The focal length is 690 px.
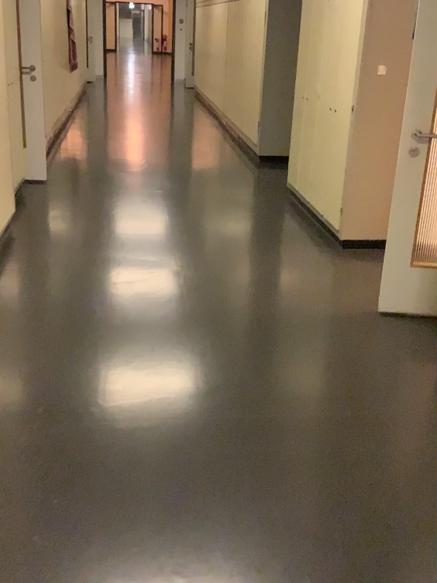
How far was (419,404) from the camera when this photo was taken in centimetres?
285

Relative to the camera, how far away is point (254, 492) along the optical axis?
7.49 feet

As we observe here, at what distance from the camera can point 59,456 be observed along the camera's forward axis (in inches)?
95.2

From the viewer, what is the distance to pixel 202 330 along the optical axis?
3.42m

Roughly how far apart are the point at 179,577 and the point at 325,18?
4.06 metres

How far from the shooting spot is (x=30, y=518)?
2118 mm

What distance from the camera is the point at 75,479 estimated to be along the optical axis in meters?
2.31

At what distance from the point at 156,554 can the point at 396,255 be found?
84.3 inches

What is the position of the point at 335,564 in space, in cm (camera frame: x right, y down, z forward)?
(33, 77, 200)

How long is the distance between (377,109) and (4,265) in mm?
2566

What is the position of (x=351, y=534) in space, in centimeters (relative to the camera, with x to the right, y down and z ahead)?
(40, 73, 211)

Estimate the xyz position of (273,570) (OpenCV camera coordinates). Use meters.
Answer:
(0.15, 0.78, 1.97)

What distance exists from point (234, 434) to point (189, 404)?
0.26m

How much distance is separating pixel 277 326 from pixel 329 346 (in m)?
0.31

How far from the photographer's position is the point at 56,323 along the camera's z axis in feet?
11.2

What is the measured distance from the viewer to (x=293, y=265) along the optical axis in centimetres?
434

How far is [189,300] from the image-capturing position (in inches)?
148

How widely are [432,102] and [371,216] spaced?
1.32 metres
